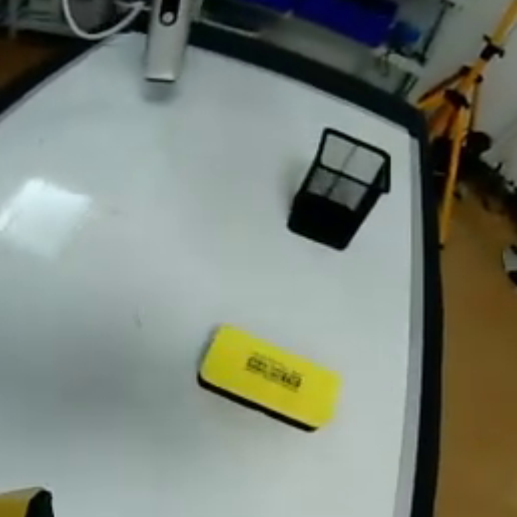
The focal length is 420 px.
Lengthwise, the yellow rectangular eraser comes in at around 0.112 metres.
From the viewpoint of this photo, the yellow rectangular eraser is 0.328 metres away.
